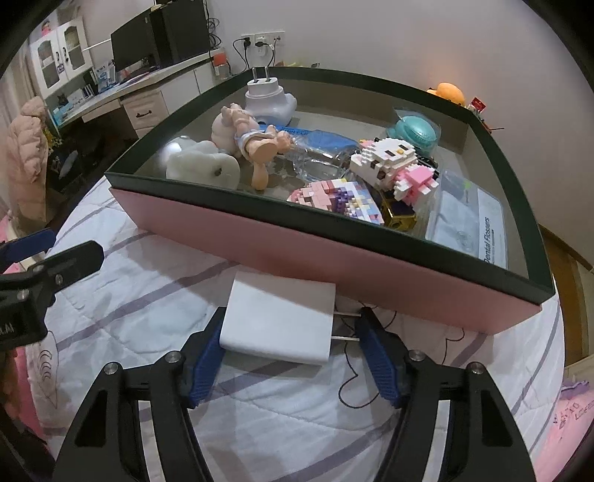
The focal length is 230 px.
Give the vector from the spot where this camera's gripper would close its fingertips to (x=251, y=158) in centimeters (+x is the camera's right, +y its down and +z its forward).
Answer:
(-2.8, -9.9, 1.1)

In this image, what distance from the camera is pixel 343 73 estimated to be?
20.0 centimetres

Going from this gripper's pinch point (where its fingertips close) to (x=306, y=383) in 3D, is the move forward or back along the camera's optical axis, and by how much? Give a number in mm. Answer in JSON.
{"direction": "back", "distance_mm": 31}

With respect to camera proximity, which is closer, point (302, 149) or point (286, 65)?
point (302, 149)

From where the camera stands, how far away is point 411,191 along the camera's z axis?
11.7cm

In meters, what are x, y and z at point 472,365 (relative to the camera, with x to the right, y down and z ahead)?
(0.069, 0.043, 0.060)

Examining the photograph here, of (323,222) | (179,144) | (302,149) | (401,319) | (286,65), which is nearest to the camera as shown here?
(323,222)

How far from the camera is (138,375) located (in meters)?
0.063

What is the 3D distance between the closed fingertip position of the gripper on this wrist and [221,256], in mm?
57

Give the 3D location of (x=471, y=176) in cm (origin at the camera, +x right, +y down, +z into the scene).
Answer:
(17.9, -7.8, 16.7)

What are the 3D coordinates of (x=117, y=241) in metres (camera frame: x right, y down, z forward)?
(-0.143, -0.010, 0.148)

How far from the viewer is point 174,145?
134 mm

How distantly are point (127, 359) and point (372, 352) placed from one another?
0.445 feet

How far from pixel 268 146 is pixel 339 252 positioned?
8.9 cm

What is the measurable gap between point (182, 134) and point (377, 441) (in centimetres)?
25.6

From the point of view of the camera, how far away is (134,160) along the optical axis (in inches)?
5.12

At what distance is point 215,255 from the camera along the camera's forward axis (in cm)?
13.8

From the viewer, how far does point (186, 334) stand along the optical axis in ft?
0.366

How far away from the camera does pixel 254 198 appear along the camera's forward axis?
85 millimetres

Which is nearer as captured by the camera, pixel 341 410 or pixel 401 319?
pixel 341 410

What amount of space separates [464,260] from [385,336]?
0.046 meters

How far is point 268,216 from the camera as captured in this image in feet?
0.291

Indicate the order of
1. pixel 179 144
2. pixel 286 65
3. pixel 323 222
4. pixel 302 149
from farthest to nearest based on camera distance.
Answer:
1. pixel 286 65
2. pixel 302 149
3. pixel 179 144
4. pixel 323 222

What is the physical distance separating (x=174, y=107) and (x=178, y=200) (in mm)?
1045

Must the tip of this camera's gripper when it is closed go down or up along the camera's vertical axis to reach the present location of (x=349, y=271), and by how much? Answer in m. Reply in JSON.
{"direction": "up", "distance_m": 0.029}

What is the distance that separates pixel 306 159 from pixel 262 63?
122.3cm

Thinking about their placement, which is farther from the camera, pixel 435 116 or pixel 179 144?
pixel 435 116
